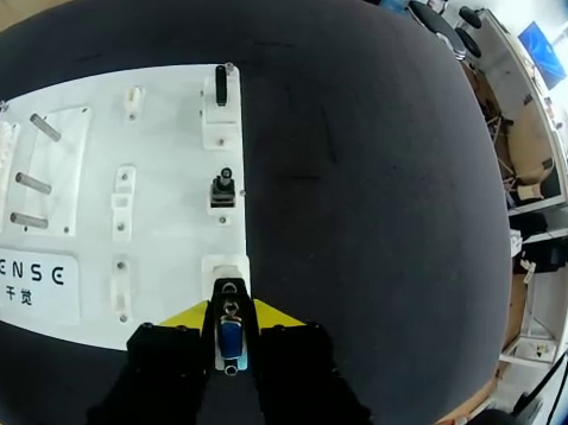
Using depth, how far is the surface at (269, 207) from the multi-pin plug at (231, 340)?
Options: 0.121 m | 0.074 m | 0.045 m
0.121 m
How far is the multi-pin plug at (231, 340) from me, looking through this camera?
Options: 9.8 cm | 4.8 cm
9.8 cm
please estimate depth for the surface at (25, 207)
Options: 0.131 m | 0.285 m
0.131 m
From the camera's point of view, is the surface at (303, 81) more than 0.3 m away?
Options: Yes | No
No
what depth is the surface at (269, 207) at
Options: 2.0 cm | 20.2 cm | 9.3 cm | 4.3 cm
20.2 cm
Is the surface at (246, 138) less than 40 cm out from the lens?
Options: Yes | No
Yes
